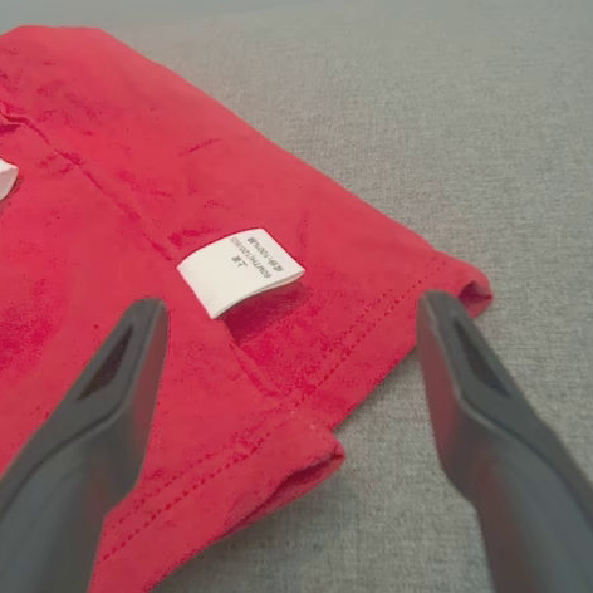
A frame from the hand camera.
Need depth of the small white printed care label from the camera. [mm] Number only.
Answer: 180
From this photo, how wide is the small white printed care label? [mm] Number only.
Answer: 29
